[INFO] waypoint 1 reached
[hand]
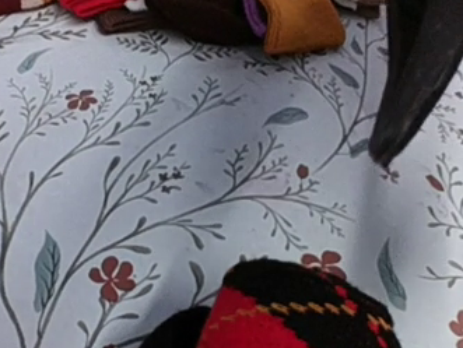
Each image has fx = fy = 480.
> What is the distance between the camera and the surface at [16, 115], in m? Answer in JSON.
{"estimate_m": 0.185}
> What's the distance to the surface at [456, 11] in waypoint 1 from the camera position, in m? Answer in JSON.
{"estimate_m": 0.087}
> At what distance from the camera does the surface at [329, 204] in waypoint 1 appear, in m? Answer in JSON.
{"estimate_m": 0.190}
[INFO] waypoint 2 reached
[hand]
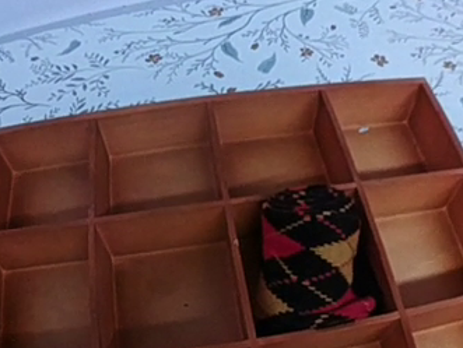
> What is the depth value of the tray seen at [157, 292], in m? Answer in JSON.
{"estimate_m": 0.299}
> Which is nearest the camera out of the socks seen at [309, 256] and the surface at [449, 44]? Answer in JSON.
{"estimate": "socks seen at [309, 256]"}
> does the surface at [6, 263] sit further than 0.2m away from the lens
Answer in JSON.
{"estimate": true}
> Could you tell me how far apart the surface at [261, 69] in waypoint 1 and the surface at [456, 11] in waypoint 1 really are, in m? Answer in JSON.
{"estimate_m": 0.163}
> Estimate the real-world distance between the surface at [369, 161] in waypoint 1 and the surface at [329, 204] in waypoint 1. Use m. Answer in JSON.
{"estimate_m": 0.040}
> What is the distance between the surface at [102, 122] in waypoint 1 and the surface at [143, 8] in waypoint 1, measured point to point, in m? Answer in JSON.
{"estimate_m": 0.077}
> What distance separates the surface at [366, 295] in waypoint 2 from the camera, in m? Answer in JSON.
{"estimate_m": 0.258}
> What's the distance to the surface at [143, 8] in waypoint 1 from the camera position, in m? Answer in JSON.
{"estimate_m": 0.236}
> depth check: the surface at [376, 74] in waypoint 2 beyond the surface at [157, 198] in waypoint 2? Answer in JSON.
{"estimate": true}
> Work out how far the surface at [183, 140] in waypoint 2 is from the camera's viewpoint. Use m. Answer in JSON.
{"estimate_m": 0.363}
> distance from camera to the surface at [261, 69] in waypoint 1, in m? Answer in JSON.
{"estimate_m": 0.246}
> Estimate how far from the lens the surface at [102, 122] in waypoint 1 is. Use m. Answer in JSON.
{"estimate_m": 0.193}
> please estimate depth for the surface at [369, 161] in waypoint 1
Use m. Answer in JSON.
{"estimate_m": 0.215}
